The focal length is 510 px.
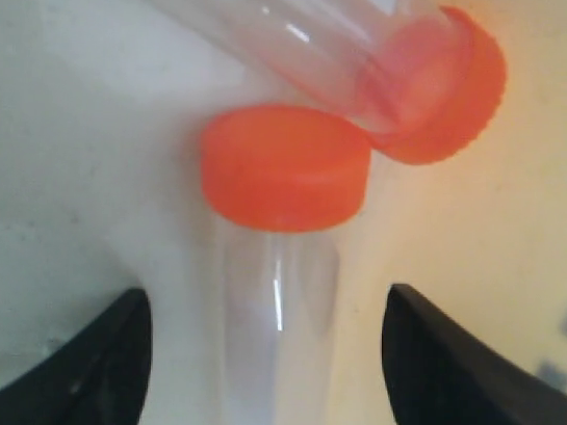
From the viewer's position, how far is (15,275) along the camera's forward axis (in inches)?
4.42

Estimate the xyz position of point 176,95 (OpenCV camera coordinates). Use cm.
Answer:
(-2.3, -2.5, 10.8)

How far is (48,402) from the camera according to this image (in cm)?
7.1

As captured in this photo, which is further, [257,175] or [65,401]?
[257,175]

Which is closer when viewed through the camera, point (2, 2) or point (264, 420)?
point (2, 2)

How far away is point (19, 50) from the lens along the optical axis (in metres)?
0.095

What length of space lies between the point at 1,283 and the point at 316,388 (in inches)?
3.68

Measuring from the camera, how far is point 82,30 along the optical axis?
9.6 cm

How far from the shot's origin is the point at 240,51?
10.8 cm

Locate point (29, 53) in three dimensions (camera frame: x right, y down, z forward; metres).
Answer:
(-0.048, -0.030, 0.095)

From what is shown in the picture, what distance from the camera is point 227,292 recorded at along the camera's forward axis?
0.134 m

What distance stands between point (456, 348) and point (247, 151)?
0.176 feet

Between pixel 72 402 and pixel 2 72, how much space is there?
0.063 metres

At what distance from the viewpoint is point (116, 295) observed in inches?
4.84

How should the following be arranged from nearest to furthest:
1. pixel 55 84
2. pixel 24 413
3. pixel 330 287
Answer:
1. pixel 24 413
2. pixel 55 84
3. pixel 330 287

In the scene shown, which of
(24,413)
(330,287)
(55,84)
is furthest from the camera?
(330,287)

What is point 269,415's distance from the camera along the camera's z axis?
15.5 cm

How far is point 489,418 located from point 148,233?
0.080 m

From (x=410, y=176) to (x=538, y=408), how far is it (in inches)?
2.97

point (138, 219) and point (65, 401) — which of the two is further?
point (138, 219)

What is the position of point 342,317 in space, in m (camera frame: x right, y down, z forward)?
(0.017, 0.030, 0.151)

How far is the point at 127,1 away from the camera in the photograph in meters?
0.097

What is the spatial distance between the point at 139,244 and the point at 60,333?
2.8 centimetres
